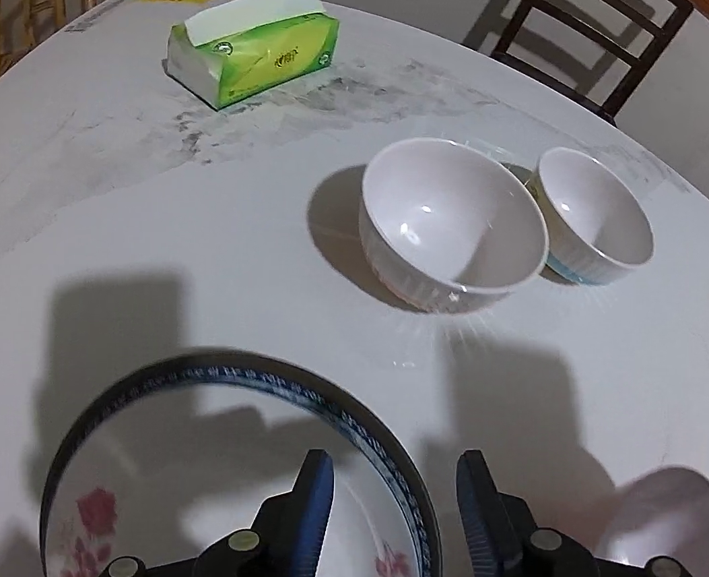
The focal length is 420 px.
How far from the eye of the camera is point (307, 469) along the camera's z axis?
0.339 feet

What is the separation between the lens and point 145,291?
0.232 meters

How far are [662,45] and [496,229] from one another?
0.905 meters

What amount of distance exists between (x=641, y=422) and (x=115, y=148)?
1.544 feet

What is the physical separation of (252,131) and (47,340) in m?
0.217

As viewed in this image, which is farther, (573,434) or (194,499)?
(573,434)

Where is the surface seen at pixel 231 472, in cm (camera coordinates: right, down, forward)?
(-6.2, 8.7, 18.1)

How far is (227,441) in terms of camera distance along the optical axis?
17.9cm

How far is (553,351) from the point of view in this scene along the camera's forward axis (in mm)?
266

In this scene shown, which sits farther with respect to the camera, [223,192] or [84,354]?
[223,192]

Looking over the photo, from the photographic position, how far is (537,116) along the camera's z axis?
42.5 cm

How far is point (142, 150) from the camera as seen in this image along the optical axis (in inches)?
11.33

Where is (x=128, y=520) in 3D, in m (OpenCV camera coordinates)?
(-0.112, 0.104, 0.153)

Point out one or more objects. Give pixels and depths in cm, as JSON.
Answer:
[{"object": "plain white plate", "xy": [678, 525], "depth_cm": 15.8}, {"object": "green tissue pack", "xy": [257, 56], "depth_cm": 30.0}, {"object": "marble table", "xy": [62, 235], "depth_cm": 24.0}, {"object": "blue-rimmed flowered plate", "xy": [237, 505], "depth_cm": 17.6}]

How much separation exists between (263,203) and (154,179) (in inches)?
3.46

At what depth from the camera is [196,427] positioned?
0.174m

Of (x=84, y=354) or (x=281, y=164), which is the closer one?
(x=84, y=354)

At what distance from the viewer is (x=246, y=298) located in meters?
0.241
